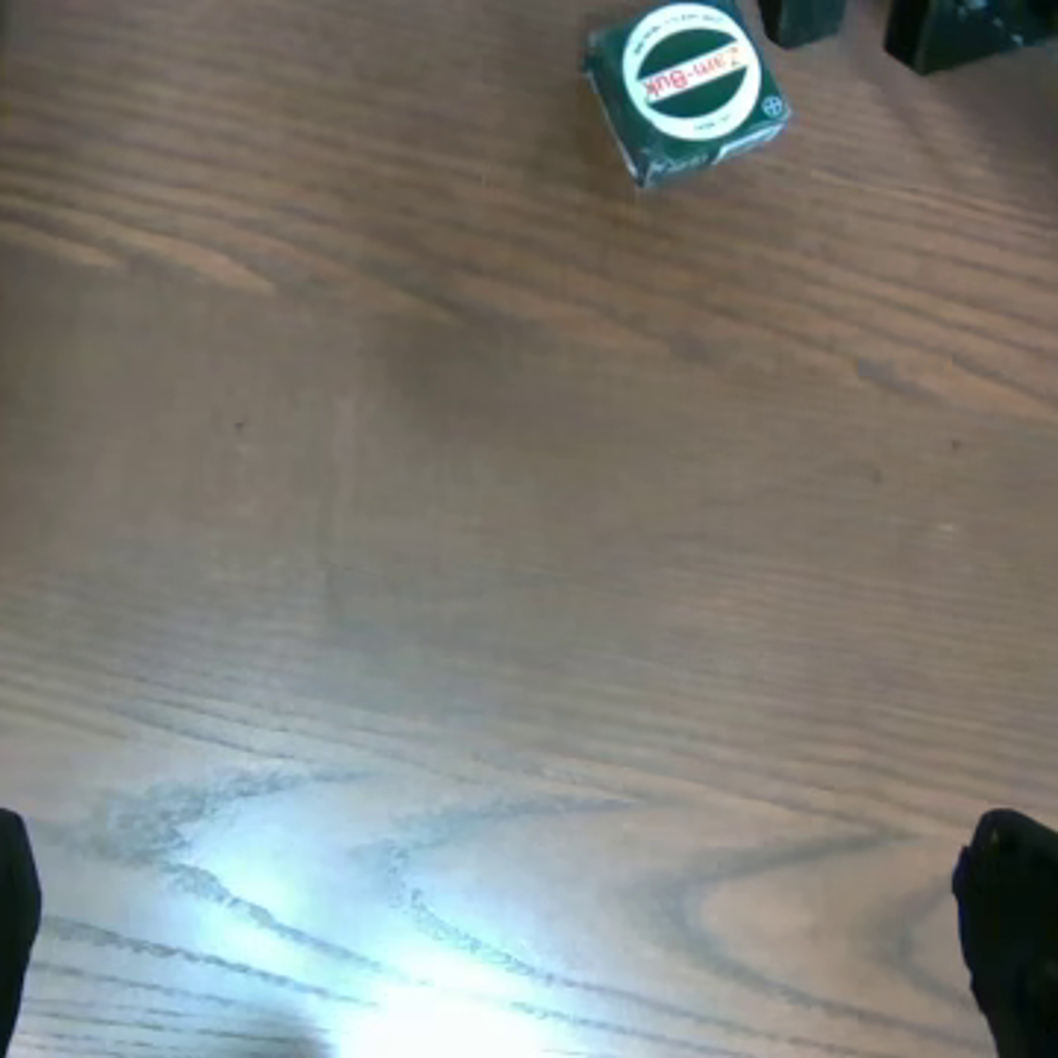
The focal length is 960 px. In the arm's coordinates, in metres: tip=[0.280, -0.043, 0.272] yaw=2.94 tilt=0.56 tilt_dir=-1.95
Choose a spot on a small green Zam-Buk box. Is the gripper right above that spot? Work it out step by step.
Small green Zam-Buk box: pixel (680, 77)
Going straight down, the gripper lands at: (405, 681)
Error right in the picture ≈ 0.102 m
Error up in the picture ≈ 0.239 m
Picture right, in the arm's axes = (cos(yaw), sin(yaw)) = (cos(2.94), sin(2.94)) = (-0.980, 0.200)
Picture up, in the arm's axes = (-sin(yaw), cos(yaw)) = (-0.200, -0.980)
Move = error right * picture right + error up * picture up = 0.102 * (-0.980, 0.200) + 0.239 * (-0.200, -0.980) = (-0.148, -0.214) m
Goal = tip + move = (0.280, -0.043) + (-0.148, -0.214) = (0.132, -0.257) m
Distance to move = sqrt((-0.148)^2 + (-0.214)^2) = 0.260 m
Lined up (within 0.02 m)? 0.260 >= 0.02, so no
